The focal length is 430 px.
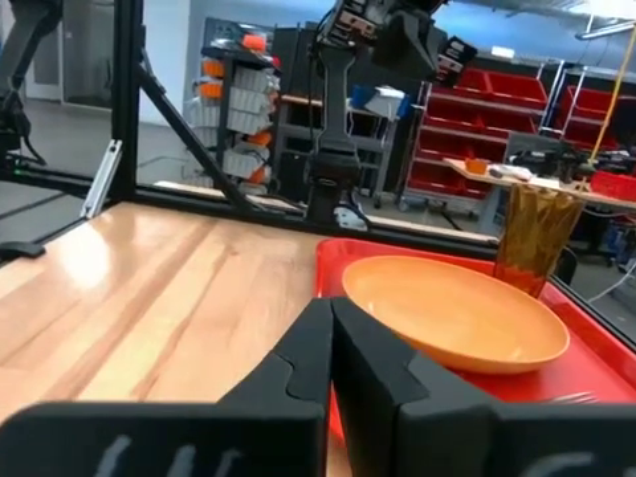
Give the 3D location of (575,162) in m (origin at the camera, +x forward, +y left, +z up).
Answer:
(2.592, -1.484, 0.440)

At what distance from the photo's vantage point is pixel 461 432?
0.141 ft

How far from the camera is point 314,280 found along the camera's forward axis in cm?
58.2

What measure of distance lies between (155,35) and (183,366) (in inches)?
211.47

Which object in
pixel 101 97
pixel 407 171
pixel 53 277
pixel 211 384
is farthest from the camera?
pixel 101 97

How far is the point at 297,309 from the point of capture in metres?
0.498

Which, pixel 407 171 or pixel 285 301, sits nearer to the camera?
pixel 285 301

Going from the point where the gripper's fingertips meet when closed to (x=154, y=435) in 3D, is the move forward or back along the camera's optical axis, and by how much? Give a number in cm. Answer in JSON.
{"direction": "back", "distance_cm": 7.5}

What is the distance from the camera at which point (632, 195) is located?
2456 millimetres

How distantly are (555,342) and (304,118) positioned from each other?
3.261 metres

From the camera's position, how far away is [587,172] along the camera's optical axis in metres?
2.557

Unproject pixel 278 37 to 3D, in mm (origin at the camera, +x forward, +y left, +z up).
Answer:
(3522, 328, 1656)

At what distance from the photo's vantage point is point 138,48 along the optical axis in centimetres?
66.9

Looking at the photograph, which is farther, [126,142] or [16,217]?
[16,217]

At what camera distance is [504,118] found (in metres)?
3.721

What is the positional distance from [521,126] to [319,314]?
412.2cm

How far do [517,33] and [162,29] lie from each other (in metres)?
3.886

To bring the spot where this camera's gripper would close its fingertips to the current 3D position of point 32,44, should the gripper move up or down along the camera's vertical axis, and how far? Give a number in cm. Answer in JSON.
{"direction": "up", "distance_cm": 33.4}

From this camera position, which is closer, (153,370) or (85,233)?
(153,370)

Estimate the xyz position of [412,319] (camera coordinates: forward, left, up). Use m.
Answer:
(0.507, -0.109, -0.095)

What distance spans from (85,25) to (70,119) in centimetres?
108.6

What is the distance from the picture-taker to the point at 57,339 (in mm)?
361

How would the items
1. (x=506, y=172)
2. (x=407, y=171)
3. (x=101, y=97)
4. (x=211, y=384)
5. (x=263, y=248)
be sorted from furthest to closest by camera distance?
1. (x=101, y=97)
2. (x=407, y=171)
3. (x=506, y=172)
4. (x=263, y=248)
5. (x=211, y=384)

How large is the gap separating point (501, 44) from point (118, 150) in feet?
16.279

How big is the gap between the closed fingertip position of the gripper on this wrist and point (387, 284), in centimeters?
46.0

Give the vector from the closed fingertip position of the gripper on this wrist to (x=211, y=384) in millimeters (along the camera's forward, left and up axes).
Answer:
(239, 90, -102)

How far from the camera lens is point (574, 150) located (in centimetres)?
267.4
